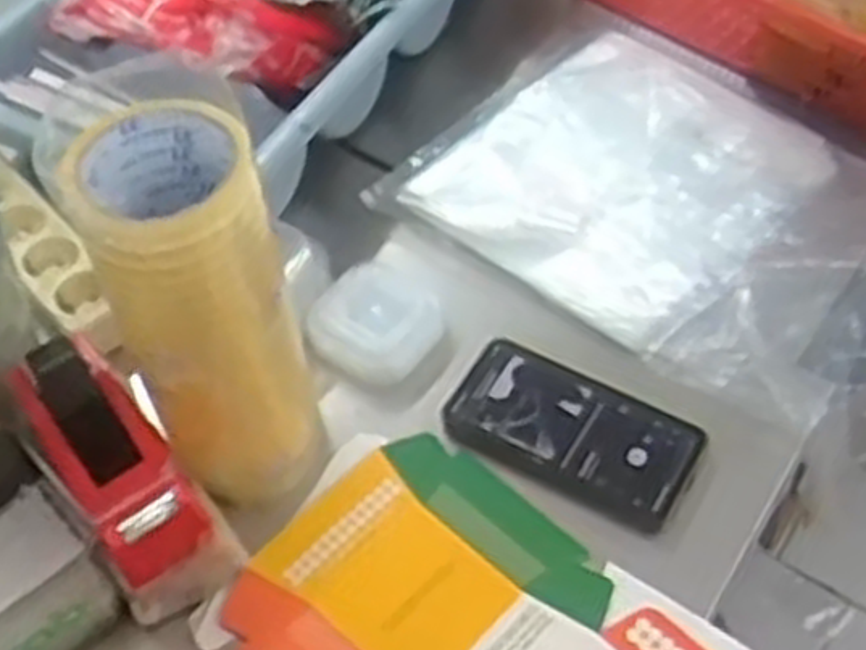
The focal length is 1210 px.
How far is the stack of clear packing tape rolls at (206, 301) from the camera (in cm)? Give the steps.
Edges: (117, 109), (293, 489)
Actual size parallel to the image plane ≈ 23.6 cm
Size in the image = √((293 − 117)² + (489 − 109)²) = 419 px
Depth = focal length × actual size / size in the image = 1210 × 23.6 / 419 = 68.2 cm
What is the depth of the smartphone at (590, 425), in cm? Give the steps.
Edges: (463, 379), (685, 488)
Actual size parallel to the image plane ≈ 15.7 cm
Size in the image = √((685 − 463)² + (488 − 379)²) = 247 px
Depth = focal length × actual size / size in the image = 1210 × 15.7 / 247 = 76.9 cm
